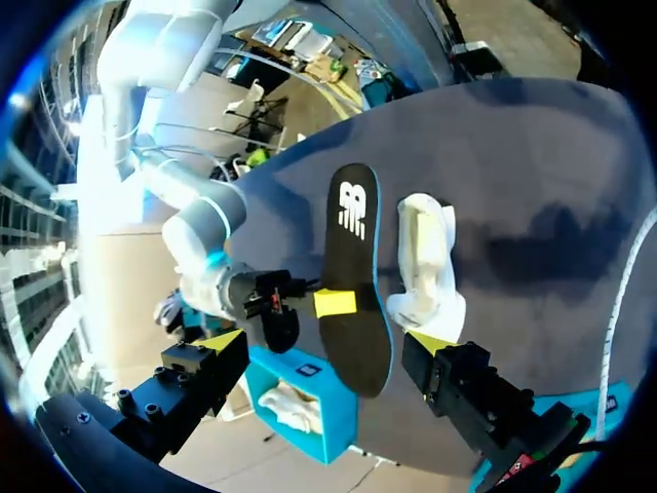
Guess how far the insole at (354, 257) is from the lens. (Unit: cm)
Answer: 21.1
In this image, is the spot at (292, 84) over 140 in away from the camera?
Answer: nope
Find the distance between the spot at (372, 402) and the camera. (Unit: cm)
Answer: 46.0
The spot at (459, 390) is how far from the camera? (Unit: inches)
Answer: 1.9
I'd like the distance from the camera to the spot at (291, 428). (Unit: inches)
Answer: 21.9
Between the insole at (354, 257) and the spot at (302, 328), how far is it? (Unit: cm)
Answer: 47.6
